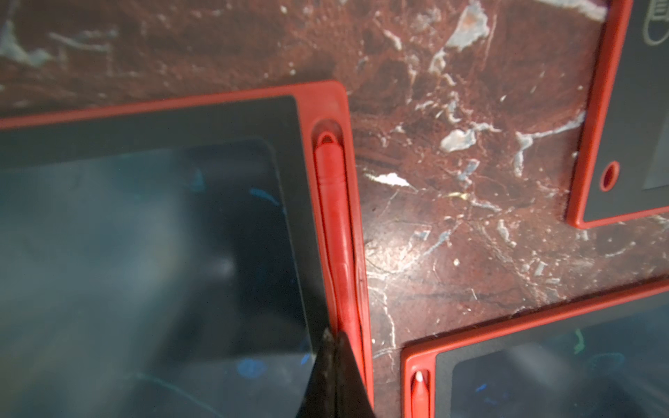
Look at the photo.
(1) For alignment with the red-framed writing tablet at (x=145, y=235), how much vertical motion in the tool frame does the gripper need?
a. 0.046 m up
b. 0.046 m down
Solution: a
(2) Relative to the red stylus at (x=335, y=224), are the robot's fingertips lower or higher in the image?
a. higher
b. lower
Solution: b
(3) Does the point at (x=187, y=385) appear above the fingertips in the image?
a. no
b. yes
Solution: a
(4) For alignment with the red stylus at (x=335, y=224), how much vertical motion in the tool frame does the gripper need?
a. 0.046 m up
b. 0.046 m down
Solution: a
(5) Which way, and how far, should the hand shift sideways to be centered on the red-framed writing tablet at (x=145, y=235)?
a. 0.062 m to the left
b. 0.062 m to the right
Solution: a
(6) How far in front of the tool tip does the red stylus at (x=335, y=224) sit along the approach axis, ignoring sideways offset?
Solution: 0.009 m
